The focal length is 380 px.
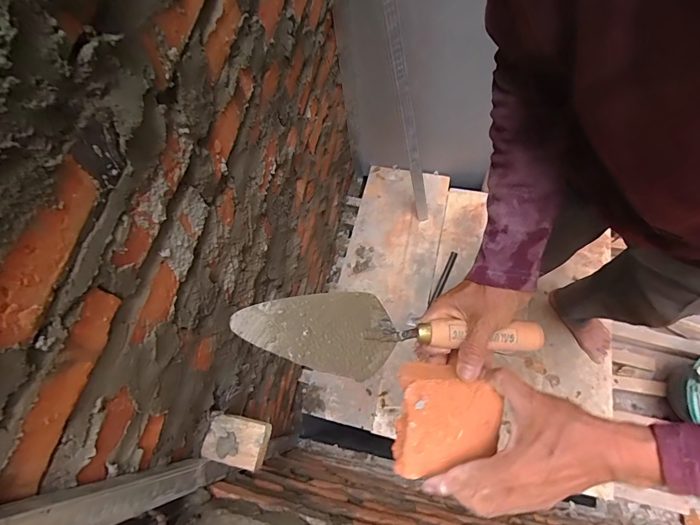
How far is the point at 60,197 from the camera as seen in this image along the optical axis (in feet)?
0.864

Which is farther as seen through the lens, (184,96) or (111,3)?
(184,96)

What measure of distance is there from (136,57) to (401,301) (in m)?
1.002

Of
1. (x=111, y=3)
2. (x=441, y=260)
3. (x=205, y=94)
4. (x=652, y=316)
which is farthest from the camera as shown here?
(x=441, y=260)

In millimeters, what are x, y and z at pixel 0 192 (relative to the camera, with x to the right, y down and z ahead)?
(-206, -42, 227)

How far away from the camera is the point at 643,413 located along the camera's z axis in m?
1.050

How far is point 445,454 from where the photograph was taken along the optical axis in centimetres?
36.7

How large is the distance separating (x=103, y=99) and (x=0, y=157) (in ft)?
0.298

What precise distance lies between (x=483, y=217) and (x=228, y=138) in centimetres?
100.0

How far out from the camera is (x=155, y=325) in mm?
394

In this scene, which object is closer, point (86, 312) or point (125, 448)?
point (86, 312)

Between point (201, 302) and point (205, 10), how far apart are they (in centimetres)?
32.7

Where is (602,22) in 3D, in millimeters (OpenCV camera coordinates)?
(143, -136, 204)

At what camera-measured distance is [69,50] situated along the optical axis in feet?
0.832

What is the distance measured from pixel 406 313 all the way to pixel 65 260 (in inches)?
39.51

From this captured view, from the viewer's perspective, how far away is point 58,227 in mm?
268

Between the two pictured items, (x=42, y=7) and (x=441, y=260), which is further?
(x=441, y=260)

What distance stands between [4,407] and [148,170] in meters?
0.204

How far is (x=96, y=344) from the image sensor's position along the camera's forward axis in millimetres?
321

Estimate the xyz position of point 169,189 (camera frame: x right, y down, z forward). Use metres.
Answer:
(-0.180, -0.073, 0.379)

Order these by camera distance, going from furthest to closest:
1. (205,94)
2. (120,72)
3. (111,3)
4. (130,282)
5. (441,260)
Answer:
(441,260) > (205,94) > (130,282) > (120,72) > (111,3)

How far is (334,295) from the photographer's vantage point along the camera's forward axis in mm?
419

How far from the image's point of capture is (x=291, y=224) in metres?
0.808
